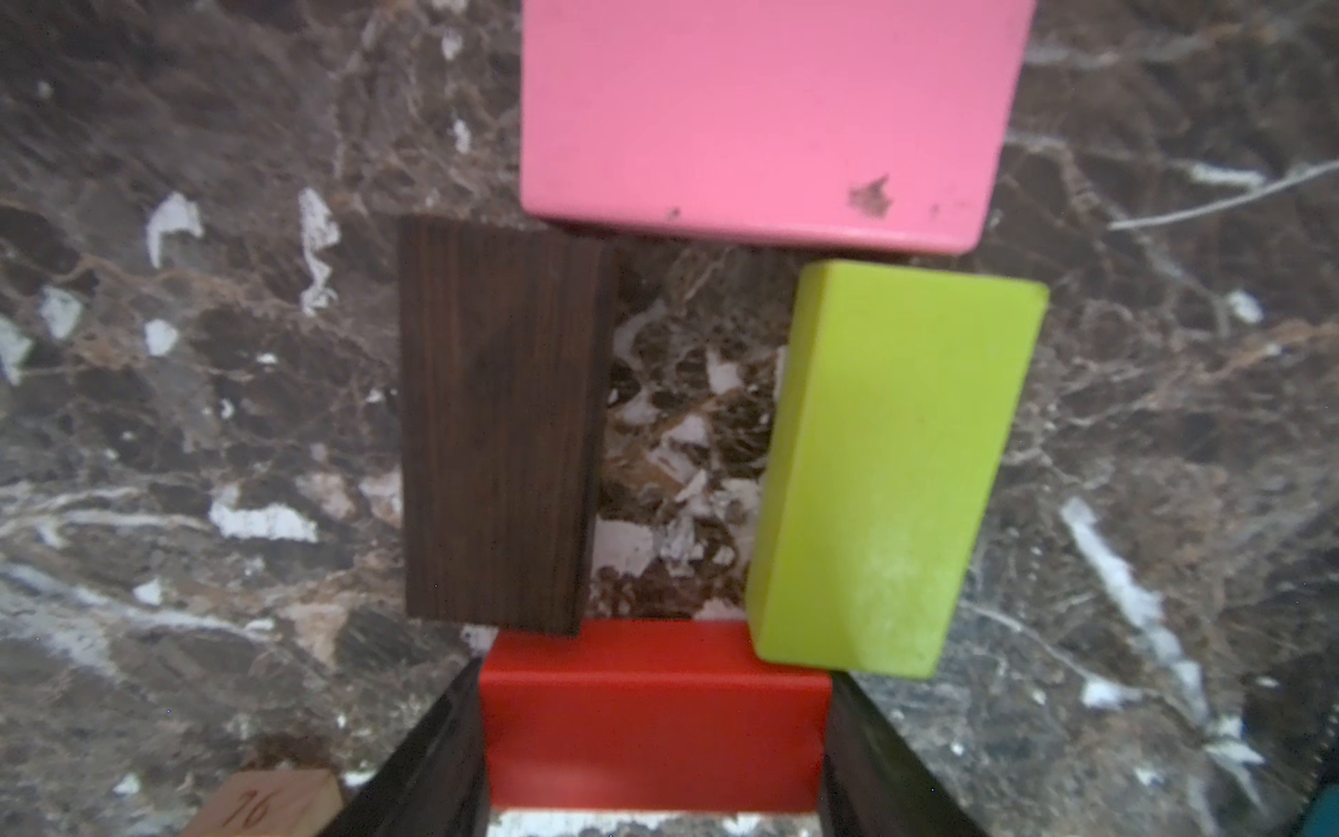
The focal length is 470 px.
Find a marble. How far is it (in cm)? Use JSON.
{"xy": [211, 643], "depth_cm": 9.9}
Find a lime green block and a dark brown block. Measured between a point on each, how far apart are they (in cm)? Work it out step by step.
Lime green block: pixel (909, 356), depth: about 6.5 cm
Dark brown block: pixel (504, 294), depth: about 6.4 cm
Gap in the image plane: about 5.6 cm
Depth gap = 6.5 - 6.4 = 0.1 cm
Distance = sqrt(gap in the image plane^2 + depth gap^2) = sqrt(5.6^2 + 0.1^2) = 5.6 cm
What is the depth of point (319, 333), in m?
0.082
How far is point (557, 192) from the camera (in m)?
0.061
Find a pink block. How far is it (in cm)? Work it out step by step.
Position in the image: (750, 120)
Opposite edges: (522, 126), (1005, 126)
Apparent span = 1005 - 522 = 483 px
Real span: about 6.0 cm
Depth = focal length * real span / apparent span = 470 * 6.0 / 483 = 5.8 cm
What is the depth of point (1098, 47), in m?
0.068
